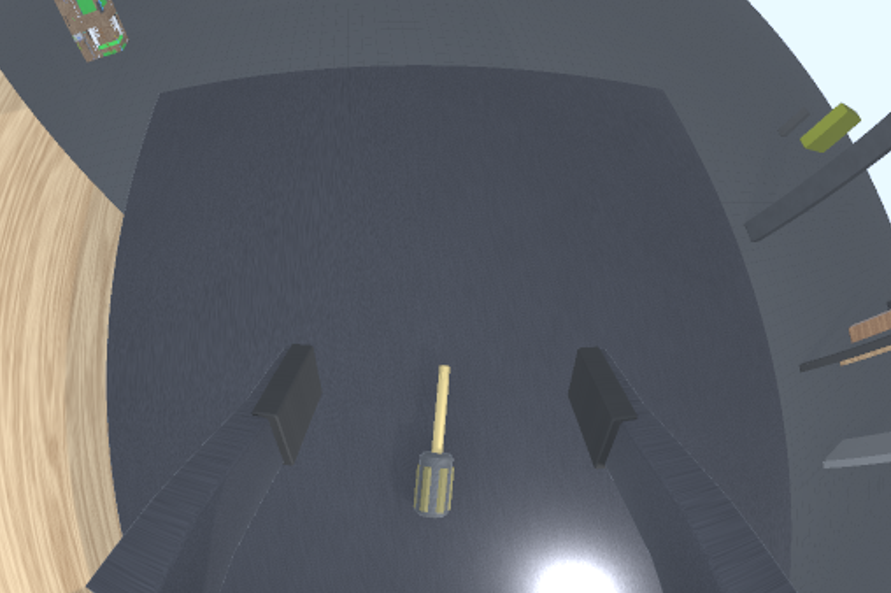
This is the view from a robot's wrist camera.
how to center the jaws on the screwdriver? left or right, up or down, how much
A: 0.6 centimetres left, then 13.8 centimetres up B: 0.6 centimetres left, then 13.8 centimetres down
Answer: B
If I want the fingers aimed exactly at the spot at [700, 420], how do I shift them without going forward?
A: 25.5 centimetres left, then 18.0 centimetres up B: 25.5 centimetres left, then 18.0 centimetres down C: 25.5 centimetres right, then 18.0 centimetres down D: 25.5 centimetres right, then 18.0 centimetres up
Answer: C
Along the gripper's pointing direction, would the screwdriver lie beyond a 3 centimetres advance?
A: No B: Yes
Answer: B
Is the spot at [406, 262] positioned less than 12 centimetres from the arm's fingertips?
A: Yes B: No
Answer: B
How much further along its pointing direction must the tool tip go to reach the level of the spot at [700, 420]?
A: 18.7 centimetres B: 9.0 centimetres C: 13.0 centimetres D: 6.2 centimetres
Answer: C
